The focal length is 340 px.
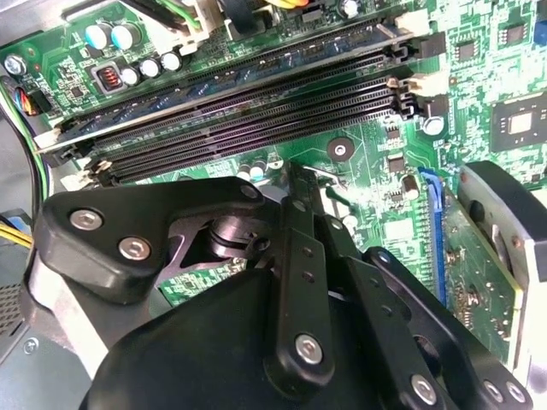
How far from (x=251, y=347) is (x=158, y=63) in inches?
4.08

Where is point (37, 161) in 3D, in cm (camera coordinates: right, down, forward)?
(-11.0, -1.9, 15.7)

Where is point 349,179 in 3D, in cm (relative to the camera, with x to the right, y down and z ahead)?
(3.5, -1.1, 15.7)

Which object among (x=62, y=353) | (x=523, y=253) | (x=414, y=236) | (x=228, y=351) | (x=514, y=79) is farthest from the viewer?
(x=414, y=236)

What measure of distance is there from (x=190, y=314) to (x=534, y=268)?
90 millimetres

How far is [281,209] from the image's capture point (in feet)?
0.386

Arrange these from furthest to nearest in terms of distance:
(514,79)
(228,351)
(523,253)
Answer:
1. (514,79)
2. (523,253)
3. (228,351)

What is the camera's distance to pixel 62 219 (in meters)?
0.069

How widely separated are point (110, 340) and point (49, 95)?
0.127m

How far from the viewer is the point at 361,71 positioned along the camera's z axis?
0.429 ft

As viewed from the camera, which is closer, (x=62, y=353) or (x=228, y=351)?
(x=228, y=351)

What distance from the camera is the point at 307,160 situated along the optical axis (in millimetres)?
154

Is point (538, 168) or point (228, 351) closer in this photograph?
point (228, 351)

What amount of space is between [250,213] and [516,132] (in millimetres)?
115

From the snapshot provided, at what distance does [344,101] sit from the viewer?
13.0 cm

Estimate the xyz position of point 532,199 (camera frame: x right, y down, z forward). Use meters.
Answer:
(0.076, -0.001, 0.098)

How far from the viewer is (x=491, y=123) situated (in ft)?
0.447

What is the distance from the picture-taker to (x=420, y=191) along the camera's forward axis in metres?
0.157

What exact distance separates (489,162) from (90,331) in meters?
0.133

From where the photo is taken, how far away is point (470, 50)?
12.2 cm

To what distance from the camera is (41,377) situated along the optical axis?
135mm

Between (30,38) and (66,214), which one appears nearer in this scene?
(66,214)

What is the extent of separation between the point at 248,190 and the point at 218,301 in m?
0.048
